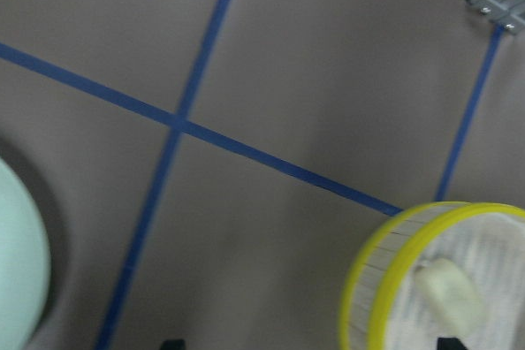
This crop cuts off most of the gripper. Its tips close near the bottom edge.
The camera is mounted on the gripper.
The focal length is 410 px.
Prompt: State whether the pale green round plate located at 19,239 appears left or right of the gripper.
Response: Left, I think.

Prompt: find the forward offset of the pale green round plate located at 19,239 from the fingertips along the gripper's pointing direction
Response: Around 12.5 cm to go.

